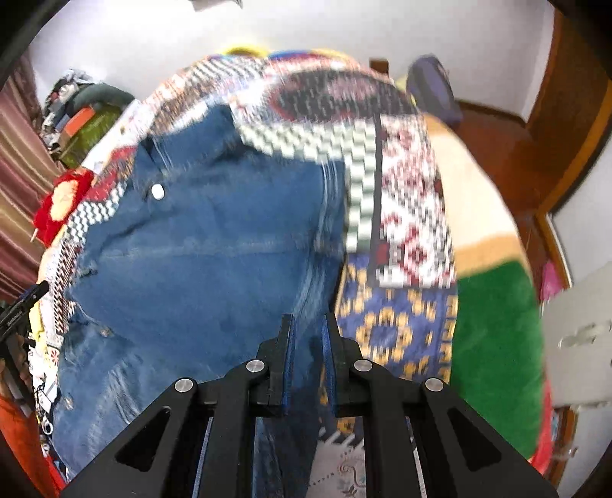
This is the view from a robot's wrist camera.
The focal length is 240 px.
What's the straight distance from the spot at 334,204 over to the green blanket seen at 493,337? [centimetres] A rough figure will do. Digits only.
18
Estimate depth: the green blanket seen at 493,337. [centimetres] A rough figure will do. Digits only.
13
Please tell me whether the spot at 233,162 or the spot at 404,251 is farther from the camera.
spot at 233,162
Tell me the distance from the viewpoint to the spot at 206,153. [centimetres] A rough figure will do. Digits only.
27
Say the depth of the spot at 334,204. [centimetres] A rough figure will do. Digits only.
21
